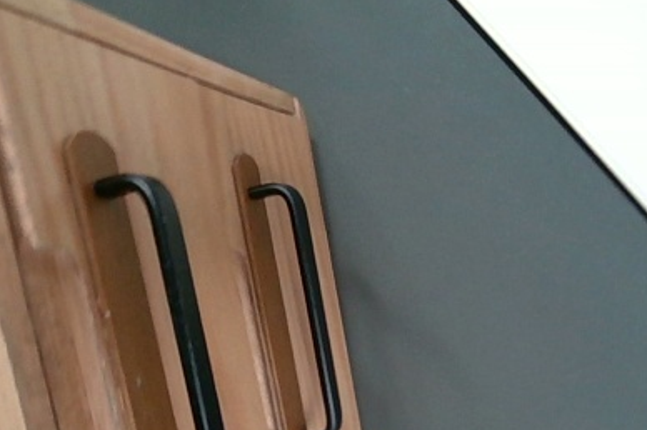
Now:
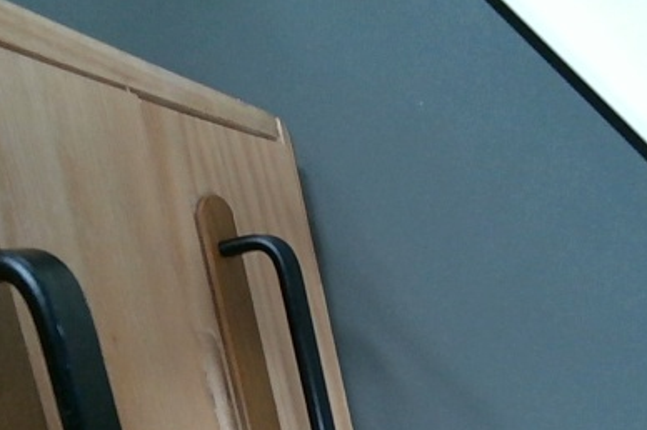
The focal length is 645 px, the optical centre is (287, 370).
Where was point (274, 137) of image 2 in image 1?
[291, 112]
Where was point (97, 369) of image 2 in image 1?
[181, 244]
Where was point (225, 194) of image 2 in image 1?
[254, 154]
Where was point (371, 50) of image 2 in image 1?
[370, 45]
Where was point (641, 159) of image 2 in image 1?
[569, 136]
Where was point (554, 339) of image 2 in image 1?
[502, 275]
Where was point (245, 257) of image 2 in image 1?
[267, 200]
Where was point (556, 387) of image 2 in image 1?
[502, 313]
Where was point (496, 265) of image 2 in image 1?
[460, 217]
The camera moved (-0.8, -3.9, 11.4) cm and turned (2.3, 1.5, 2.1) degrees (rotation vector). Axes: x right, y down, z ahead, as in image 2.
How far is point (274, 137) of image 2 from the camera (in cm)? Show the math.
Match in image 1: (291, 112)
Lens distortion: small
Corrected for the turn = (291, 112) rotated by (-2.3, -1.5, -2.1) degrees = (265, 142)
Shift in x = 265 - 274 = -9 px, too small to triangulate
Depth by eye: about 38.3 cm
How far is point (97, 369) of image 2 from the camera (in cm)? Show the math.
Match in image 1: (181, 244)
Lens distortion: small
Corrected for the turn = (181, 244) rotated by (-2.3, -1.5, -2.1) degrees = (160, 274)
Shift in y = 274 - 369 = -95 px
Pixels from centre = 274 - 370 = -96 px
Depth = (focal length * move down - pixels from centre * move ahead) / shift = (645 * (-3.9) - (-96) * 11.4) / (-95) = (-2515.5 - (-1094.4)) / (-95) = -1421.1 / (-95) = 15.0 cm
